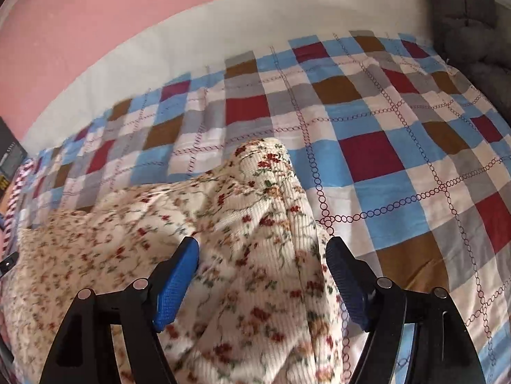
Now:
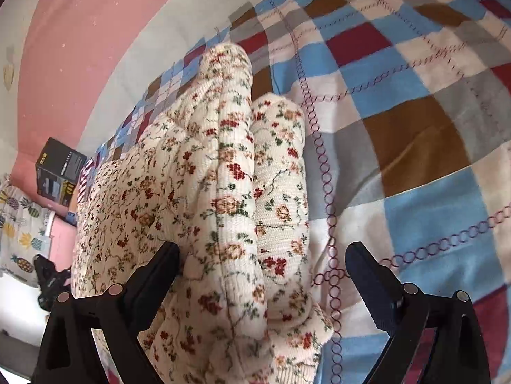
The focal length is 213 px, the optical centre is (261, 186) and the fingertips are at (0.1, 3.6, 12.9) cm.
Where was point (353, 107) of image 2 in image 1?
[367, 235]
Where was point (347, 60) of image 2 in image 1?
[362, 175]
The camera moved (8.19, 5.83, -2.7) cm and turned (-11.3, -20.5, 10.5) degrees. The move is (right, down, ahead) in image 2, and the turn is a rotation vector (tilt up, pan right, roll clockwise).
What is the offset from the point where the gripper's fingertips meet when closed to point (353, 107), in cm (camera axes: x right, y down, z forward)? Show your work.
In image 1: (367, 235)
Lens distortion: noticeable, but triangulation still works here
Without the rotation = (367, 235) rotated by (11.3, 20.5, -10.5) degrees = (491, 166)
Disparity in x = 491 − 353 = 138 px
Pixels from centre = 491 − 261 = 230 px
Depth = (focal length × move right − pixels from centre × move ahead) ÷ disparity = (213 × 8.19 − 230 × (-2.7)) ÷ 138 = (1744.47 − (-621)) ÷ 138 = 2365.47 ÷ 138 = 17.1 cm
Right of the camera ≈ 8.4 cm
Down from the camera ≈ -7.2 cm
Offset = (right, down, depth) − fingertips = (8.4, -7.2, 17.1) − (0.1, 3.6, 12.9) = (8.3, -10.8, 4.2) cm
Would the fingertips close on that exact spot? no
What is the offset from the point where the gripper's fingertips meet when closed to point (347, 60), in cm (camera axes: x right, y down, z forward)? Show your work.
In image 1: (362, 175)
Lens distortion: noticeable, but triangulation still works here
Without the rotation = (362, 175) rotated by (11.3, 20.5, -10.5) degrees = (479, 88)
Disparity in x = 479 − 347 = 132 px
Pixels from centre = 479 − 261 = 218 px
Depth = (focal length × move right − pixels from centre × move ahead) ÷ disparity = (213 × 8.19 − 218 × (-2.7)) ÷ 132 = (1744.47 − (-588.6)) ÷ 132 = 2333.07 ÷ 132 = 17.7 cm
Right of the camera ≈ 8.9 cm
Down from the camera ≈ -12.8 cm
Offset = (right, down, depth) − fingertips = (8.9, -12.8, 17.7) − (0.1, 3.6, 12.9) = (8.8, -16.4, 4.8) cm
Would the fingertips close on that exact spot? no
